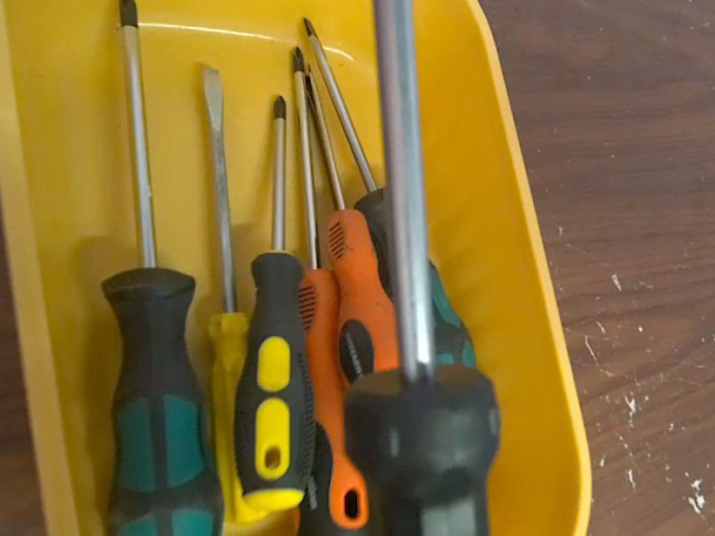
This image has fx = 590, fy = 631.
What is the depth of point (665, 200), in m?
0.396
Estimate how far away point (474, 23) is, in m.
0.240
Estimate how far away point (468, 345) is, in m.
0.245
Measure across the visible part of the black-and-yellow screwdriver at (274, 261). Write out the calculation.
Physical size ~ 16.0 cm
Edge pixels: (274, 99), (274, 511)
Apparent size = 511 - 99 = 412 px
